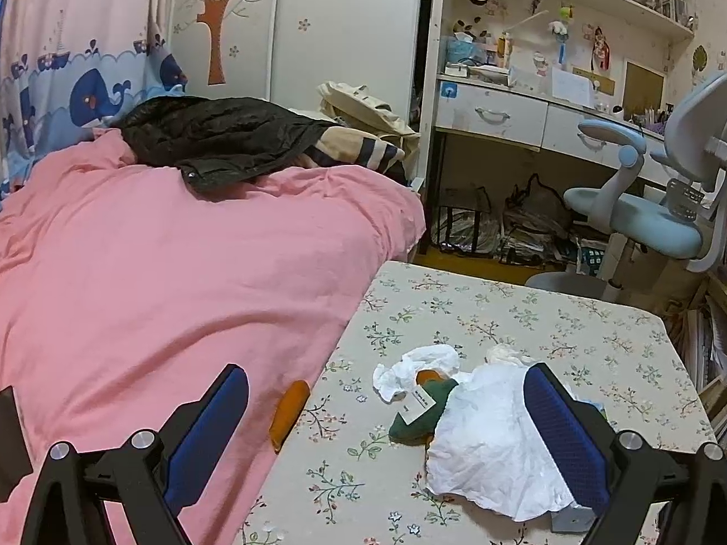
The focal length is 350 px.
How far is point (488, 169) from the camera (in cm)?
173.5
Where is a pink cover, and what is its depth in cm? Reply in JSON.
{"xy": [108, 292], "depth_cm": 29.9}
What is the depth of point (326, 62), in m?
1.13
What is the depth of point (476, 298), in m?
0.50
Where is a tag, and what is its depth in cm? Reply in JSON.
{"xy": [415, 403], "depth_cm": 28.8}
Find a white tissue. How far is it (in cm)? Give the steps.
Position in the image: (440, 358)
Edges: (373, 387), (457, 352)
Size in pixels = sqrt((457 - 373)^2 + (387 - 352)^2) = 91 px
Physical size: about 9.4 cm
Distance = focal length * physical size / size in pixels = 350 * 9.4 / 91 = 36.2 cm
